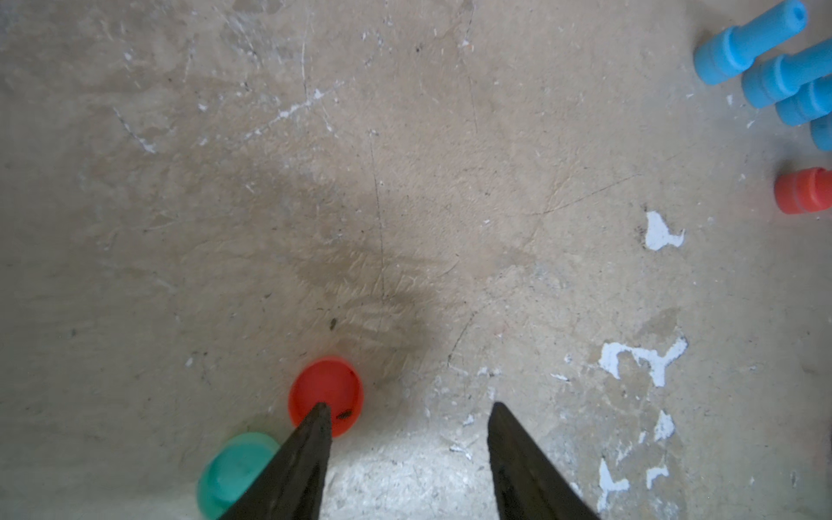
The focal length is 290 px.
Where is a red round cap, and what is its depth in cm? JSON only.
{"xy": [327, 381], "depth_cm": 11.0}
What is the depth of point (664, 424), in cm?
15.5
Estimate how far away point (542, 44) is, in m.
0.154
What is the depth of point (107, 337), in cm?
9.6
